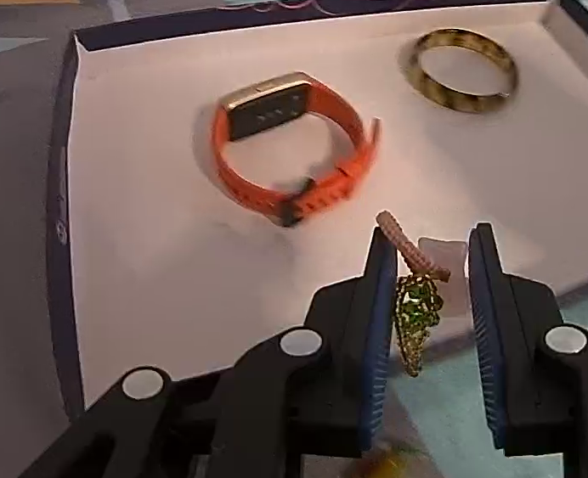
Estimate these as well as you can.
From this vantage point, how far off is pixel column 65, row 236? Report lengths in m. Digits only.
0.182
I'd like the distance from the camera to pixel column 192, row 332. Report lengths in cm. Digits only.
18.7
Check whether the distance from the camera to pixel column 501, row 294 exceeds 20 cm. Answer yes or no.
No
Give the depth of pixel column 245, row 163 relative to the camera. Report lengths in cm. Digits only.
22.7
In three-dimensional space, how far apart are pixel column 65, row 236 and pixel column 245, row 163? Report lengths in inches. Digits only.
3.4
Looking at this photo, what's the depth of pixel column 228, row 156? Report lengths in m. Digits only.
0.229
